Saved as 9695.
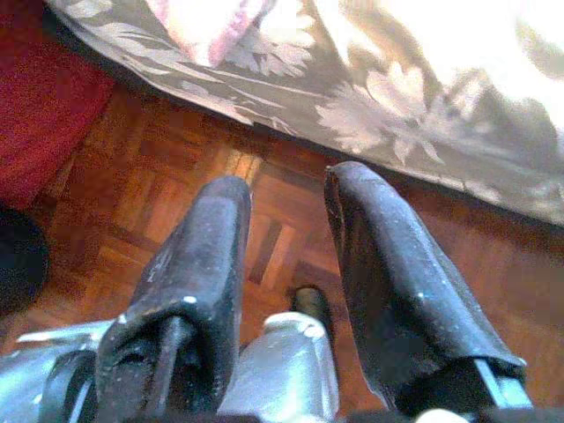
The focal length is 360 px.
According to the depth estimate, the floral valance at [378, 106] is 330 millimeters from the camera.
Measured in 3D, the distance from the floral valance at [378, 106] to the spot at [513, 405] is 306 millimeters.
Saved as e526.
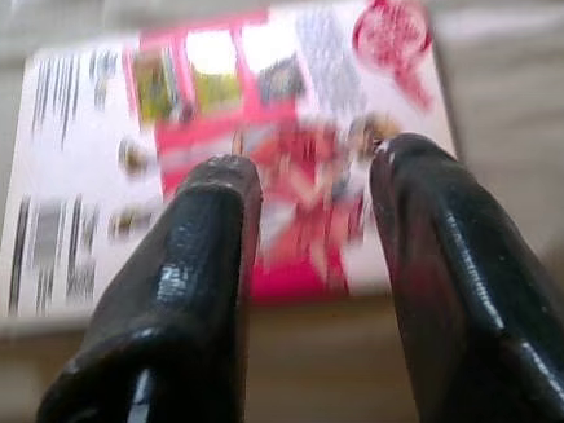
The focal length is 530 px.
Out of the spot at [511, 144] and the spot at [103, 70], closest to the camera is the spot at [511, 144].
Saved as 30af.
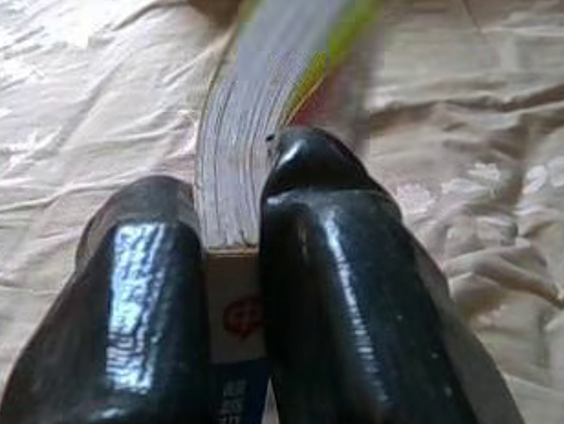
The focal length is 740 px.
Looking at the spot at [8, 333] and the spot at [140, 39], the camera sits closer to the spot at [8, 333].
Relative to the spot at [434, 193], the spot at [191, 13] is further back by 282 millimeters.
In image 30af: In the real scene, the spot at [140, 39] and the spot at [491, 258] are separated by 524 millimeters, point to point.
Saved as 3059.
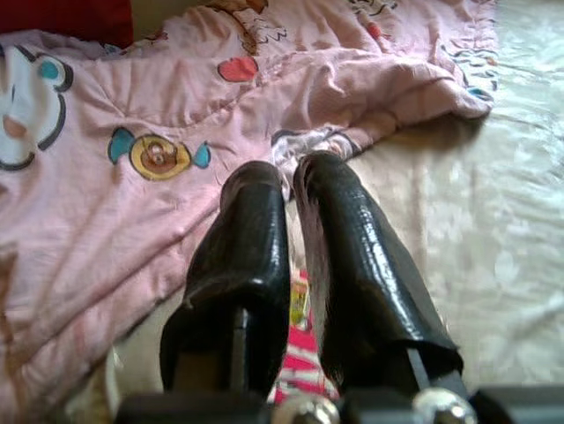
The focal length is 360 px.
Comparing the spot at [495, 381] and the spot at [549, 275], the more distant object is the spot at [549, 275].
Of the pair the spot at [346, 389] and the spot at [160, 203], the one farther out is the spot at [160, 203].
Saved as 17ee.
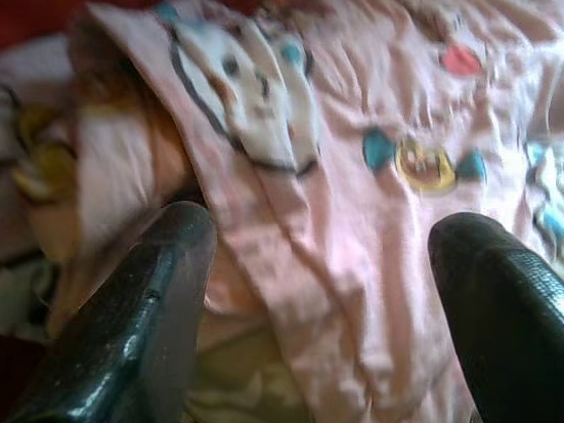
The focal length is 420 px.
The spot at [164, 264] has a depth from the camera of 71 millimeters.
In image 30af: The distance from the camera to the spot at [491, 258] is 566 millimeters.
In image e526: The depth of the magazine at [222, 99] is 248 millimeters.
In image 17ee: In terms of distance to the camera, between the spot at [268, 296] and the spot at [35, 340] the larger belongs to the spot at [35, 340].
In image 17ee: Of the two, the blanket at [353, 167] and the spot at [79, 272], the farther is the blanket at [353, 167].
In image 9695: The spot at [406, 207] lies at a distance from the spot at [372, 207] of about 8 millimeters.
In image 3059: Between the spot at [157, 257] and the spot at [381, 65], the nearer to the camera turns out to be the spot at [157, 257].
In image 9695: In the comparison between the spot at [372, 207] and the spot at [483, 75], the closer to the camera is the spot at [372, 207].
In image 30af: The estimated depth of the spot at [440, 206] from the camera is 618 millimeters.
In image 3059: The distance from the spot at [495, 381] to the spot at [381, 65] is 415 millimeters.
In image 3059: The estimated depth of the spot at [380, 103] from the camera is 521 millimeters.
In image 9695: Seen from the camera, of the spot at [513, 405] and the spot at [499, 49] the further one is the spot at [499, 49].
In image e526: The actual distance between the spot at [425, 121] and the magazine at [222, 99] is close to 96 millimeters.
